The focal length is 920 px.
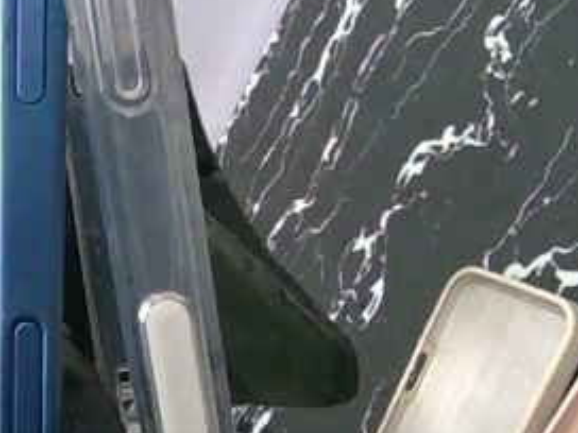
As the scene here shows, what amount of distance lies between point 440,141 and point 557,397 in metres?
0.167

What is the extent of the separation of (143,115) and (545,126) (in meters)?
0.341

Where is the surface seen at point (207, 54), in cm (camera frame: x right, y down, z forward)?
(-6.7, -12.6, 73.2)

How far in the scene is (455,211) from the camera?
0.465 m

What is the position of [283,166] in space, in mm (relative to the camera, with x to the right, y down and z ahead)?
(-7, -32, 628)

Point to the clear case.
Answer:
(139, 160)

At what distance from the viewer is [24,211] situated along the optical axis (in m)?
0.102

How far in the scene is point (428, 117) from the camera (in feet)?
1.683

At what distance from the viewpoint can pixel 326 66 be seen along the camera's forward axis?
0.627m

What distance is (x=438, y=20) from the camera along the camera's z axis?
0.535 metres

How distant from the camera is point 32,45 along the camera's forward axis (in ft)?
0.336

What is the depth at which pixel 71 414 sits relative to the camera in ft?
0.395

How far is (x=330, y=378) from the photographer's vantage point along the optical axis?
209mm
